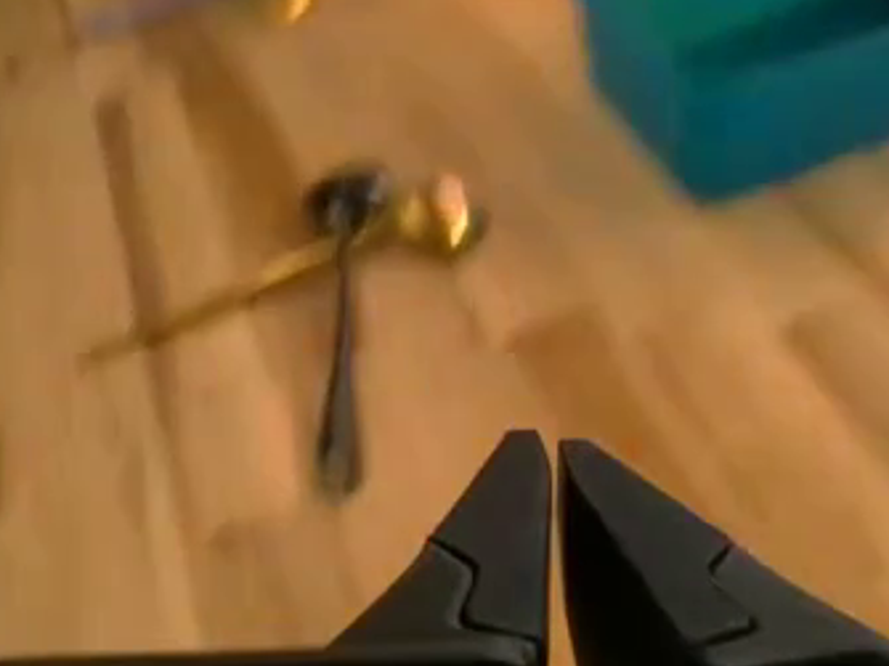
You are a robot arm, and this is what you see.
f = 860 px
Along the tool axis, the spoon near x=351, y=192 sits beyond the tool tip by 27.6 cm.
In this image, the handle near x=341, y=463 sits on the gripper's left.
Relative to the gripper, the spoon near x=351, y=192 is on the left.
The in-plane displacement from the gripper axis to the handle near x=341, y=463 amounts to 6.2 cm left and 9.5 cm down.
